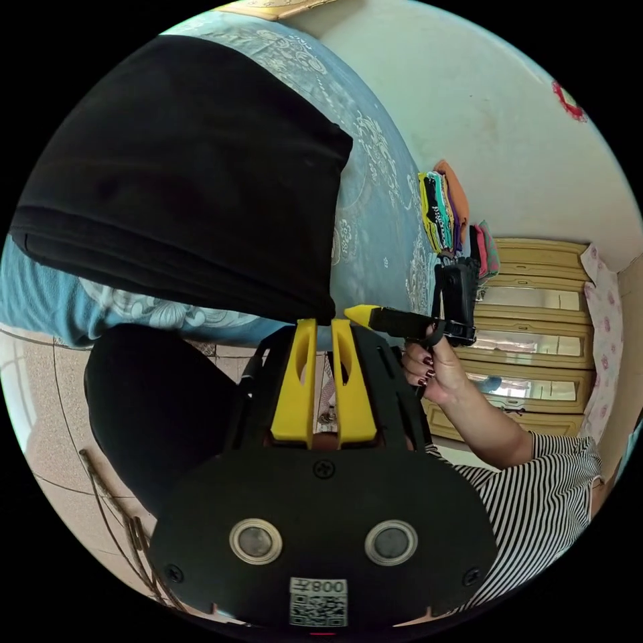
[INFO] viewer distance to the spot at pixel (349, 410): 7.0 centimetres
[INFO] depth offset the spot at pixel (310, 234) relative to the spot at pixel (333, 485): 16.8 centimetres
[INFO] the spot at pixel (333, 485) distance from the spot at pixel (349, 410): 3.1 centimetres
[INFO] the spot at pixel (383, 412) depth from viewpoint: 6.8 centimetres
[INFO] which farther the spot at pixel (418, 285) or the spot at pixel (370, 410): The spot at pixel (418, 285)
[INFO] the spot at pixel (435, 238) depth (from camera): 87.0 centimetres
[INFO] measured distance the spot at pixel (370, 410) to the spot at pixel (310, 234): 20.6 centimetres
